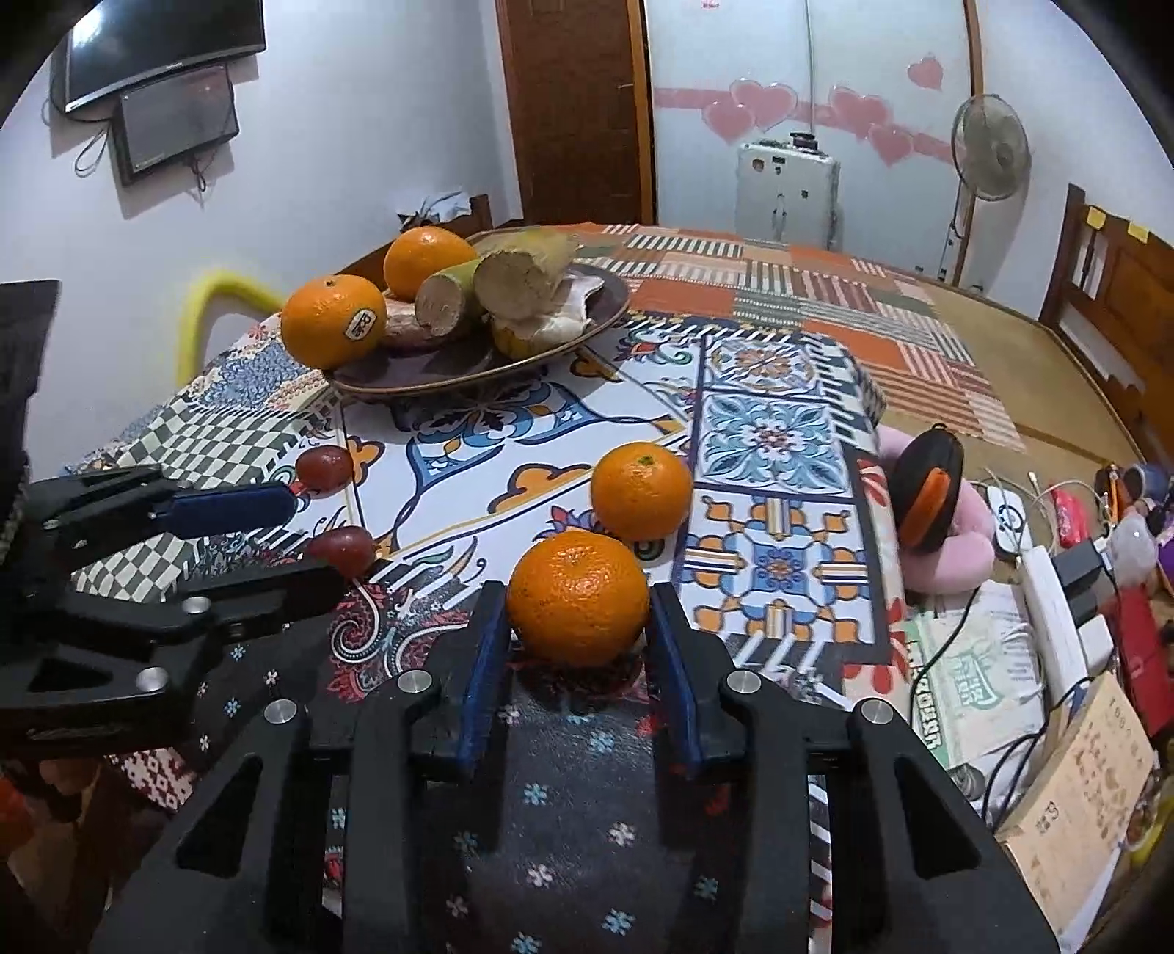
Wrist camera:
In the sentence 'the dark red fruit at pixel x=323, y=468 is ___ than the large orange at pixel x=332, y=323', which word makes the sentence false, smaller or bigger?
a) bigger
b) smaller
Answer: a
A vertical partition drawn in the image halfway between the small orange at pixel x=577, y=597 and the dark red fruit at pixel x=323, y=468 splits the picture in two. Which part holds the dark red fruit at pixel x=323, y=468: left or right?
a) right
b) left
Answer: b
If the arm was aimed at the small orange at pixel x=577, y=597 but stopped at the large orange at pixel x=332, y=323, on which side of its target did it miss, right or left?
a) right
b) left
Answer: b
Does the right half of the photo contain more or less of the dark red fruit at pixel x=323, y=468 than the left half?
a) less
b) more
Answer: a
Which side of the large orange at pixel x=332, y=323 would you tap to send it away from the middle of the picture, left or right?
a) left
b) right
Answer: b
